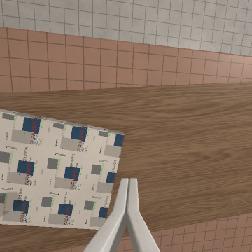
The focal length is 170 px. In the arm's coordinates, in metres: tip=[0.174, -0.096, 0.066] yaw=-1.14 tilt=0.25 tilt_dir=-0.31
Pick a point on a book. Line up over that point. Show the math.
Book: at (15, 167)
Spot straight below the gripper: (121, 142)
Gap right in the image ~ -0.122 m
Gap up in the image ~ -0.018 m
Image right, in the arm's axes = (cos(yaw), sin(yaw)) = (cos(-1.14), sin(-1.14)) = (0.418, -0.909)
Image up, in the arm's axes = (-sin(yaw), cos(yaw)) = (0.909, 0.418)
Move = gap right * image right + gap up * image up = -0.122 * (0.418, -0.909) + (-0.018) * (0.909, 0.418) = (-0.067, 0.103) m
Goal = tip + move = (0.174, -0.096) + (-0.067, 0.103) = (0.107, 0.007) m
Distance to move = sqrt((-0.067)**2 + 0.103**2) = 0.123 m
Already lined up (within 0.02 m)? 0.123 >= 0.02, so no
